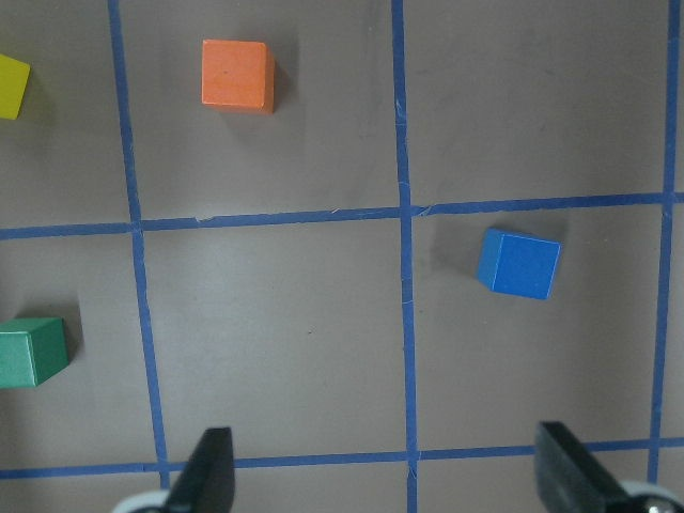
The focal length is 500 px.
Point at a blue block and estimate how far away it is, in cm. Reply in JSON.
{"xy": [518, 262], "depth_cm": 40.0}
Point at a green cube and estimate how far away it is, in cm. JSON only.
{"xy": [32, 342], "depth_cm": 41.8}
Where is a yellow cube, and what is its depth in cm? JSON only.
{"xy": [13, 70], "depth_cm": 40.4}
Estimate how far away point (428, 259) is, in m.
0.452
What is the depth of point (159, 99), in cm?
43.1
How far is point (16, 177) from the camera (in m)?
0.442
